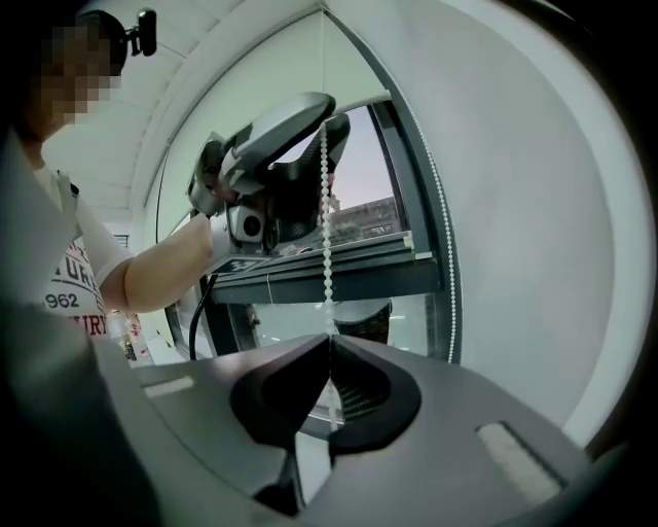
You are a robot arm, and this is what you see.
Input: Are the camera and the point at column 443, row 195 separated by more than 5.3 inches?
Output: yep
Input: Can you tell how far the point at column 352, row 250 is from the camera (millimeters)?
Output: approx. 346 millimeters
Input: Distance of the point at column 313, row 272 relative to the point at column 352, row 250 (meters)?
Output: approx. 0.111 meters
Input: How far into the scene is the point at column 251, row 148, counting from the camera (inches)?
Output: approx. 3.7 inches
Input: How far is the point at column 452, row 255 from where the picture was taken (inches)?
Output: approx. 9.2 inches
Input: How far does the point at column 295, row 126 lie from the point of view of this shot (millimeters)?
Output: approx. 88 millimeters
